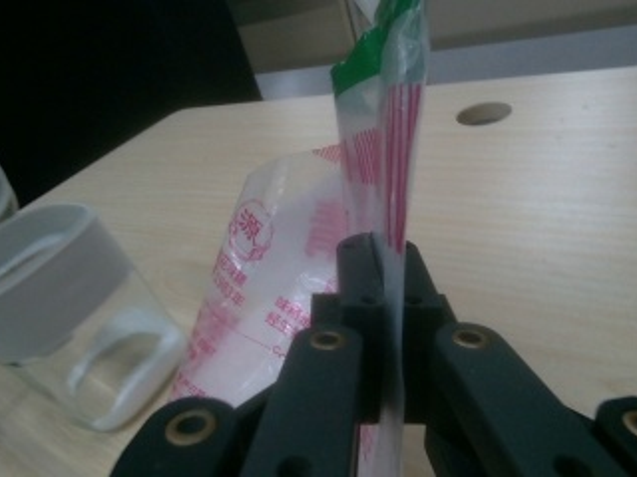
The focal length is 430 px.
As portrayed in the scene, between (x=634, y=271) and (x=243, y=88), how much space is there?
4.560 feet

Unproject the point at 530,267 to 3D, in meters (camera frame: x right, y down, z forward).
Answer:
(0.119, 0.016, 0.238)

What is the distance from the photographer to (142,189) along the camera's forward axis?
19.97 inches

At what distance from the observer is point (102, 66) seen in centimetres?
99.9

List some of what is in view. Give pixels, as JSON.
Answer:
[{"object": "film", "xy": [389, 169]}]

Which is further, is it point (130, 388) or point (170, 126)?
point (170, 126)

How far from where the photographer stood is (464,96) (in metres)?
0.45

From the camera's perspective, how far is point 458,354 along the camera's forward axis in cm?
6.5

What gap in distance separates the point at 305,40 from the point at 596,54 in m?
1.12

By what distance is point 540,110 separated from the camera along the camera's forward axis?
1.233 feet

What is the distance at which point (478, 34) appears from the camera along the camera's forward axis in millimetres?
1529

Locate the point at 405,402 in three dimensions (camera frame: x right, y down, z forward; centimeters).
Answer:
(1.6, 2.9, 7.7)

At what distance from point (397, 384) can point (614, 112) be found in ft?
1.21

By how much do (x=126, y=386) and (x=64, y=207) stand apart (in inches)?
3.97

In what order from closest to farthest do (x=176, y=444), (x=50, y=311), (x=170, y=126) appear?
1. (x=176, y=444)
2. (x=50, y=311)
3. (x=170, y=126)

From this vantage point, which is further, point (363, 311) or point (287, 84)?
point (287, 84)

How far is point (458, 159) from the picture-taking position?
0.35 meters

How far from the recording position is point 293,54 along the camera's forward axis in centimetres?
193.5
